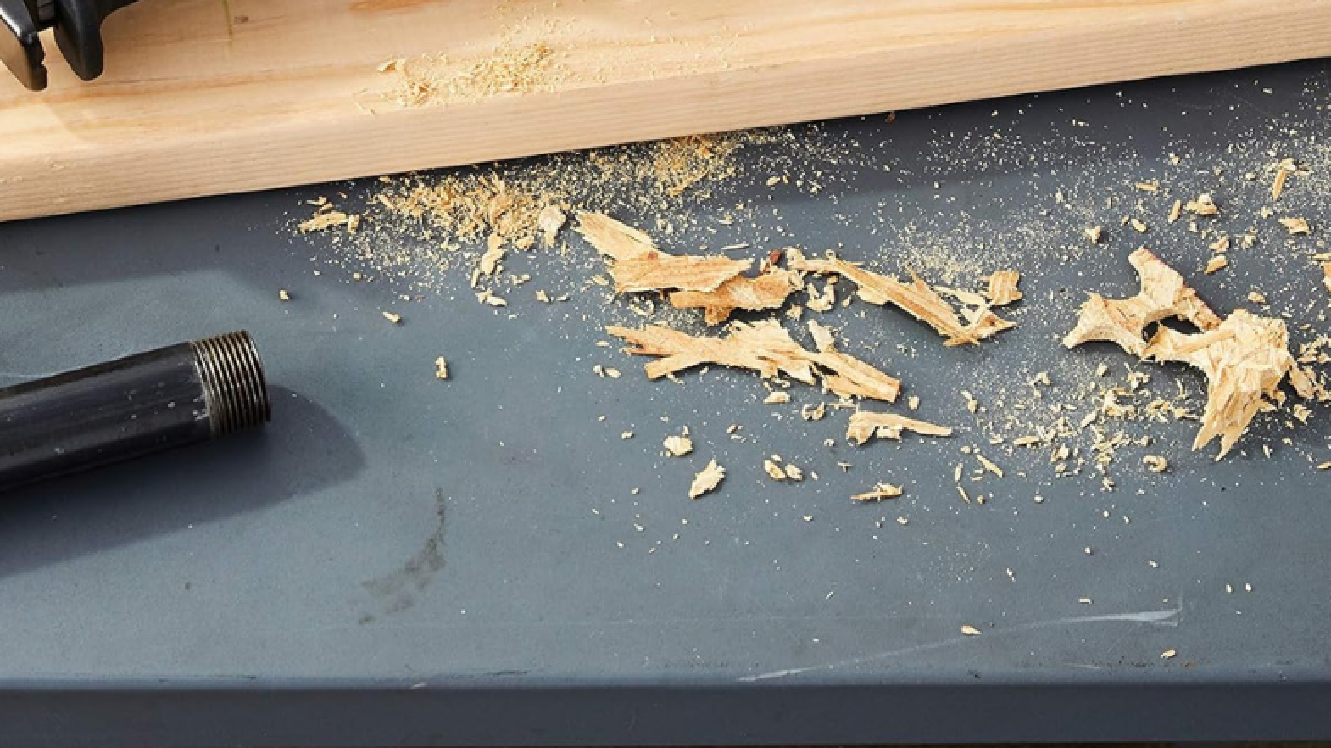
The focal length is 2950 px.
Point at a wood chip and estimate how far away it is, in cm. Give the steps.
Location: (760, 358)
Edge pixels: (607, 328), (899, 382)
Size in pixels = sqrt((899 - 607)^2 + (382 - 328)^2) = 297 px
Physical size ≈ 9.2 cm
Depth = focal length * physical size / size in pixels = 2950 * 9.2 / 297 = 91.4 cm
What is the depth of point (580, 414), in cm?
89.9
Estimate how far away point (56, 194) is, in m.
0.931
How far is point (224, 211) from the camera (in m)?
0.943
